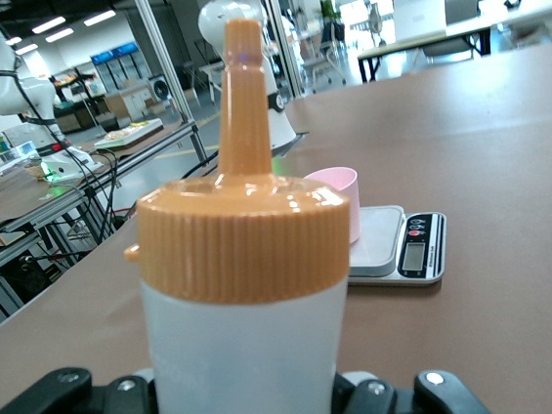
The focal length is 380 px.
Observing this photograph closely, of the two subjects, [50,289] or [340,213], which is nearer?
[340,213]

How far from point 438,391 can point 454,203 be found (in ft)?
1.680

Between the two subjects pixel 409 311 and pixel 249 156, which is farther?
pixel 409 311

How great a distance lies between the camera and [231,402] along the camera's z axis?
8.4cm

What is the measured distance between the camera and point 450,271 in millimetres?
433

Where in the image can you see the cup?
(354, 209)

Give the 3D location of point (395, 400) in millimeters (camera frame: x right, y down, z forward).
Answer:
(34, 55, 104)

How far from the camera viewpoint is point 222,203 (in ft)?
0.260

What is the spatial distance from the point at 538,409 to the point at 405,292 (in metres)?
0.168

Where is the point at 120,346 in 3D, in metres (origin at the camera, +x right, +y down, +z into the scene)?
(-0.200, 0.180, 0.487)

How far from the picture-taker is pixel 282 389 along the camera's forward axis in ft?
0.283

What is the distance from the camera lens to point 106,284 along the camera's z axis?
645mm

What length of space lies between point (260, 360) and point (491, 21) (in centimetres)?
281.2

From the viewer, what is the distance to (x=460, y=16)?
2641mm

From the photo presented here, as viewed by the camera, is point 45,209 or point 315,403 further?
point 45,209

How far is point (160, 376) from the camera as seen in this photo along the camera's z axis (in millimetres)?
93

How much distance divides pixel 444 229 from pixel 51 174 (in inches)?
60.80

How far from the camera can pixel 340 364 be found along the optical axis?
1.164 ft
